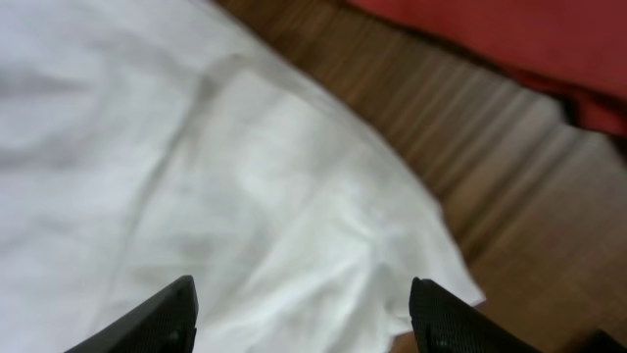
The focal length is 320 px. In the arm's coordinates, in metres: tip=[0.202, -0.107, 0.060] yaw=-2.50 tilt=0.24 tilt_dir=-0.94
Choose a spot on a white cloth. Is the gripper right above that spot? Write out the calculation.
White cloth: at (190, 166)
Going straight down, the gripper lands at: (310, 216)
Gap right in the image ≈ -0.061 m
Gap up in the image ≈ 0.025 m
Image right, in the arm's axes = (cos(yaw), sin(yaw)) = (cos(-2.50), sin(-2.50)) = (-0.801, -0.598)
Image up, in the arm's axes = (-sin(yaw), cos(yaw)) = (0.598, -0.801)
Move = gap right × image right + gap up × image up = -0.061 × (-0.801, -0.598) + 0.025 × (0.598, -0.801) = (0.064, 0.016) m
New position = tip + move = (0.202, -0.107) + (0.064, 0.016) = (0.266, -0.091) m
Distance to move = √(0.064² + 0.016²) = 0.066 m
Lined up (within 0.02 m)? 0.066 ≥ 0.02, so no
